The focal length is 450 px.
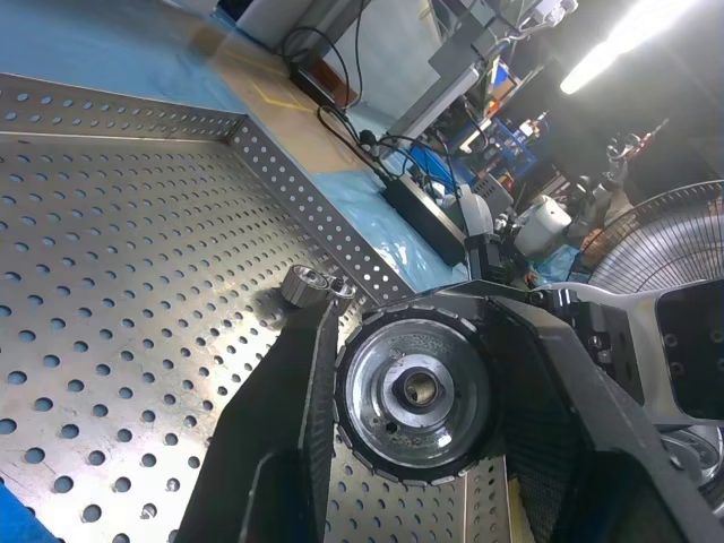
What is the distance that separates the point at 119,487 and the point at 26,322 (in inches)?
3.12

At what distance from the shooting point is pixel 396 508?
268 mm

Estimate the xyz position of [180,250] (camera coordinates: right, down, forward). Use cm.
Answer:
(-11.9, -1.5, 29.3)

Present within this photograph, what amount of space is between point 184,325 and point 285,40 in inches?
37.60

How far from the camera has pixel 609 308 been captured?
0.505ft

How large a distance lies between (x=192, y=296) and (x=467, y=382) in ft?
0.703

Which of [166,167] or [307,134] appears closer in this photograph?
[166,167]

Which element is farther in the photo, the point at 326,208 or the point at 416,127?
the point at 416,127

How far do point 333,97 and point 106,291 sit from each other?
0.933 m

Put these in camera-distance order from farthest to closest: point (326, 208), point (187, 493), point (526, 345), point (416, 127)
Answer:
point (416, 127) → point (326, 208) → point (187, 493) → point (526, 345)

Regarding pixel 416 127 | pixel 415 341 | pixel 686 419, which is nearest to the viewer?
pixel 415 341

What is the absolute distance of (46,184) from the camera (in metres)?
0.245

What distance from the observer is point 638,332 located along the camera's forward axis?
0.504 feet

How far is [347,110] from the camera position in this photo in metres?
1.183

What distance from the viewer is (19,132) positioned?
0.841 ft

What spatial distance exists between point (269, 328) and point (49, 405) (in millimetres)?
150

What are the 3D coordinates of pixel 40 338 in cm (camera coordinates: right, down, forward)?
(-13.5, 2.8, 18.4)

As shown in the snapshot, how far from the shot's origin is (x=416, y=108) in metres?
0.962

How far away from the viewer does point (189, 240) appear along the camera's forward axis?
1.012ft

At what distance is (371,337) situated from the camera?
100 millimetres

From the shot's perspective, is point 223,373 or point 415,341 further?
point 223,373

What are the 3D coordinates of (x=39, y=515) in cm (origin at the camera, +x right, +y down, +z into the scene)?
(-10.6, 8.0, 14.5)

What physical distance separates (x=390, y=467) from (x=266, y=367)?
37 millimetres
